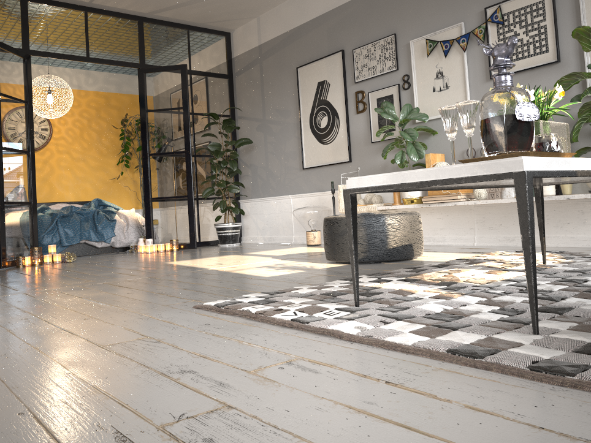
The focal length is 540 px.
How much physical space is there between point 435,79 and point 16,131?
432 cm

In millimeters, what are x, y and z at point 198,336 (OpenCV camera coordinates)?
(-322, 381, 1838)

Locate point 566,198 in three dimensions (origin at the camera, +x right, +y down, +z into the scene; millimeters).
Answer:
(1891, -164, 3789)

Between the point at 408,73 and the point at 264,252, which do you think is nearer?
the point at 408,73

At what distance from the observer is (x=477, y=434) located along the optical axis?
37.2 inches

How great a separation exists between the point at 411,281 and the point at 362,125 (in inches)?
130

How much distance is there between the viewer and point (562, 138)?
2.14 meters

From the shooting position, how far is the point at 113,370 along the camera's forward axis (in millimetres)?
1483

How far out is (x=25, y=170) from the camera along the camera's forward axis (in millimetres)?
5813

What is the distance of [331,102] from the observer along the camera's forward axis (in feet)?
19.7

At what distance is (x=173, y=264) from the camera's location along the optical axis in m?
4.75

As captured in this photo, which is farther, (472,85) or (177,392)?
(472,85)

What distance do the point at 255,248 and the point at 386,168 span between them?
1.76m

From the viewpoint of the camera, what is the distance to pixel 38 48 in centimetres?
602

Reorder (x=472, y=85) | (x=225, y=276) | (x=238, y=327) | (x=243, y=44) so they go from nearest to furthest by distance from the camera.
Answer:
1. (x=238, y=327)
2. (x=225, y=276)
3. (x=472, y=85)
4. (x=243, y=44)

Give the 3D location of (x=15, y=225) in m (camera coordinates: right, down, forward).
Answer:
(-2.89, 0.04, 5.61)

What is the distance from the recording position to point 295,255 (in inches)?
194

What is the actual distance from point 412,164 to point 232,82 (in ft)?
11.3

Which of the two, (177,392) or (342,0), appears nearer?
(177,392)

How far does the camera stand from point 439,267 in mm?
3124

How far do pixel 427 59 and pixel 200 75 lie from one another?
3.47 metres

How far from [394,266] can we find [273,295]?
1241 millimetres

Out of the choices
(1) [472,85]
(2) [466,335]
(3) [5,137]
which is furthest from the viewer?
(3) [5,137]
